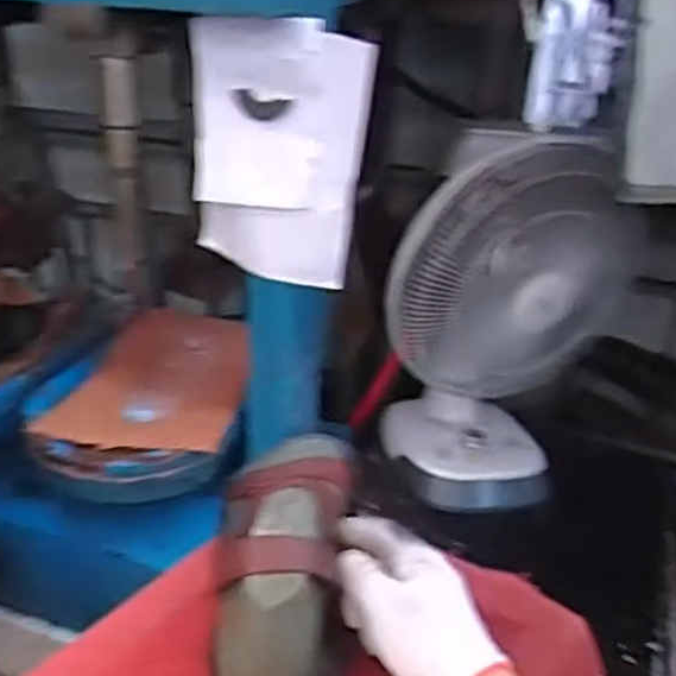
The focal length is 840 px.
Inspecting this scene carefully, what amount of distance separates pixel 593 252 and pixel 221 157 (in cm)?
59.5

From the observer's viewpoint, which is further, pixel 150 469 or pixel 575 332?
pixel 575 332

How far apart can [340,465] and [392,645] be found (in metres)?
0.196

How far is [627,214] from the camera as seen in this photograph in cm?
121.0

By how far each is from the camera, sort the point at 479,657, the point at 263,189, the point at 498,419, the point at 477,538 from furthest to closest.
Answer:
the point at 498,419, the point at 477,538, the point at 263,189, the point at 479,657

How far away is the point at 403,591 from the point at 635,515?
997mm

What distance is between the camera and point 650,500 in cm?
142.0

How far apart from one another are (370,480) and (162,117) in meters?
0.678

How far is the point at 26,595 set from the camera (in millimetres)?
1245

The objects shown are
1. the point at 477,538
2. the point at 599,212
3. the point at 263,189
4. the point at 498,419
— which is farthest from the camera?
the point at 498,419

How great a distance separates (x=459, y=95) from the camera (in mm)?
1949

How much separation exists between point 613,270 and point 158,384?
731 millimetres

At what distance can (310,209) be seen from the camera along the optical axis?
39.96 inches

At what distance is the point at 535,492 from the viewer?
1572 mm

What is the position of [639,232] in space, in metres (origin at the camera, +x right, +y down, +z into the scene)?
(0.439, -0.153, 1.247)

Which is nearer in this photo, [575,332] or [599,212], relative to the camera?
[599,212]

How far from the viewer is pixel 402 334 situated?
4.203 feet

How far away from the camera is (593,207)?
1224 millimetres

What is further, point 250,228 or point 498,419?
point 498,419

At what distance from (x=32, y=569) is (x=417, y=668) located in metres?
0.887

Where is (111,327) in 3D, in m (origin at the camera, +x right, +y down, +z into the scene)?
(-0.397, -0.019, 1.446)

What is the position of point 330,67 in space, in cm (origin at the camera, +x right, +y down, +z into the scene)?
(-0.8, -29.4, 92.0)

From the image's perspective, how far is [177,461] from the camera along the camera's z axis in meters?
1.100
